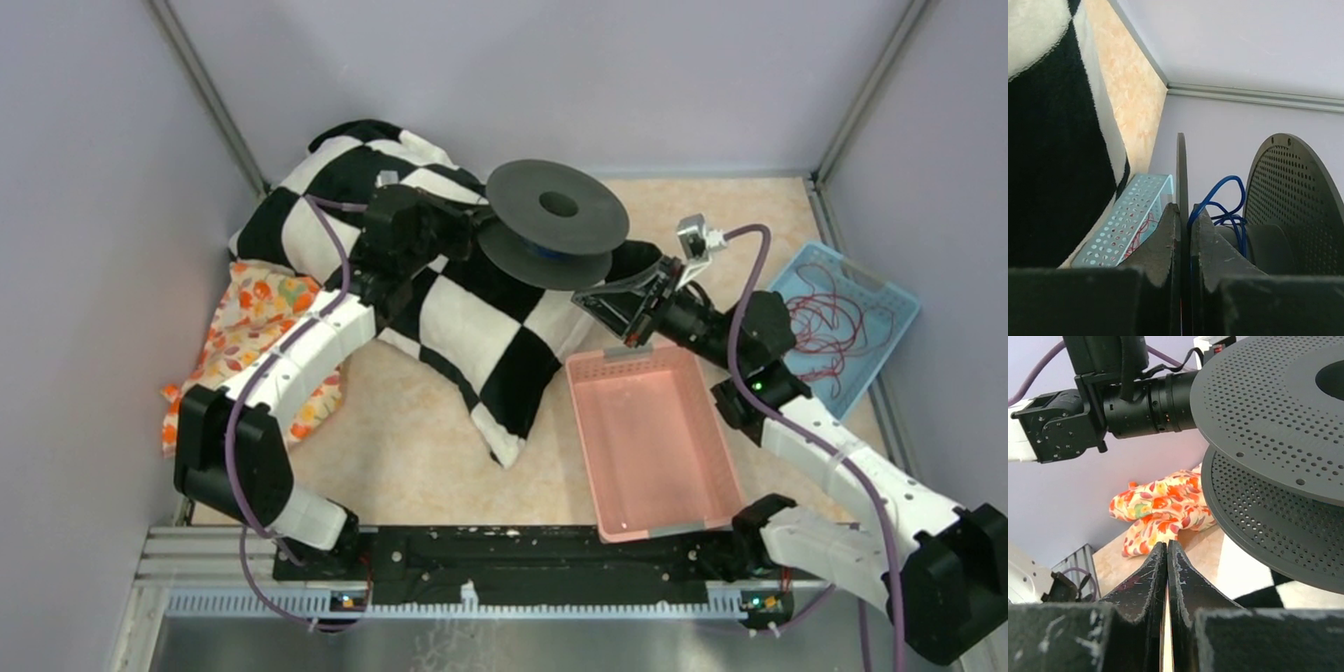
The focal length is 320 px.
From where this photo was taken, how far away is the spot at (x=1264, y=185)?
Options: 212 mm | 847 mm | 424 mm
212 mm
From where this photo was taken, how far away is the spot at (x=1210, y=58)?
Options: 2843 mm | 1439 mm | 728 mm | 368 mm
728 mm
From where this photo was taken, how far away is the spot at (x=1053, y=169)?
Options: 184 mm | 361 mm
184 mm
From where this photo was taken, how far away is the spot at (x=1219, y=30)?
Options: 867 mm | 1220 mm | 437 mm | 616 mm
616 mm
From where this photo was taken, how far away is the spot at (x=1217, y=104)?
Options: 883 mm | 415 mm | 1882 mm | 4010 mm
883 mm
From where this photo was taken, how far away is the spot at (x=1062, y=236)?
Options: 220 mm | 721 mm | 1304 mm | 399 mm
220 mm
